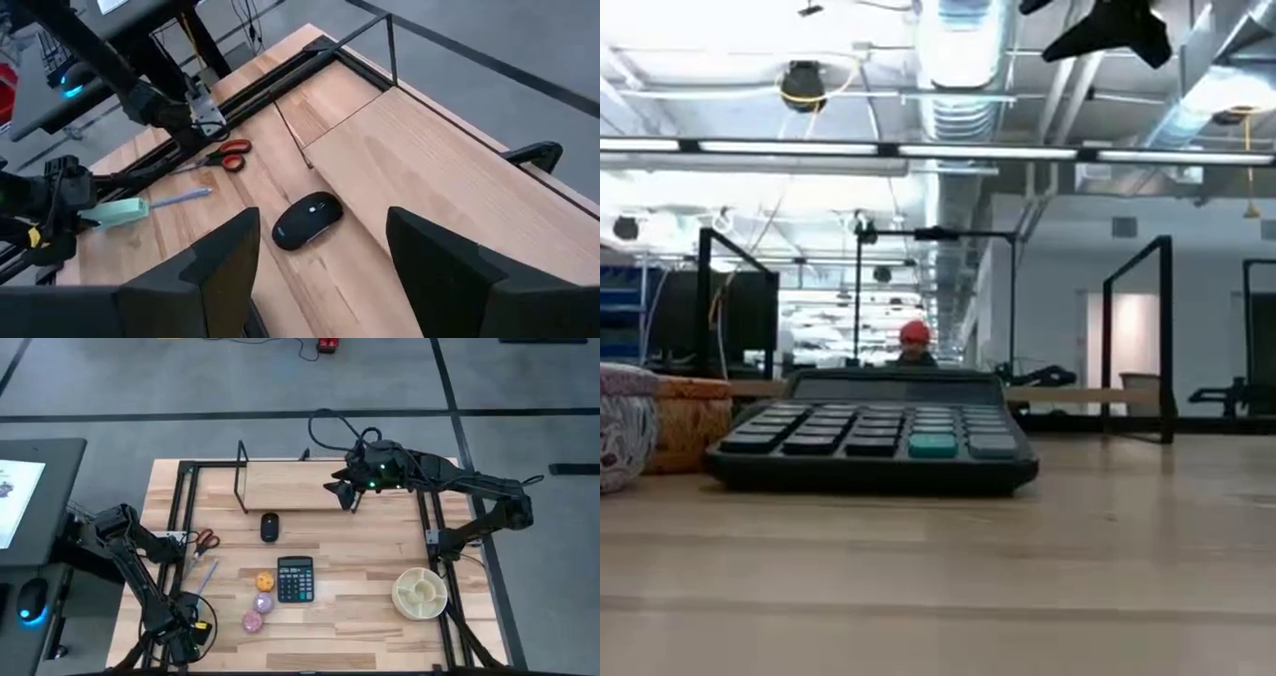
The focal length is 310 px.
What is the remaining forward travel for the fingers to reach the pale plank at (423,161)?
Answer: Still 31.2 centimetres.
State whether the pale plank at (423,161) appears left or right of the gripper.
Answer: Easy: right.
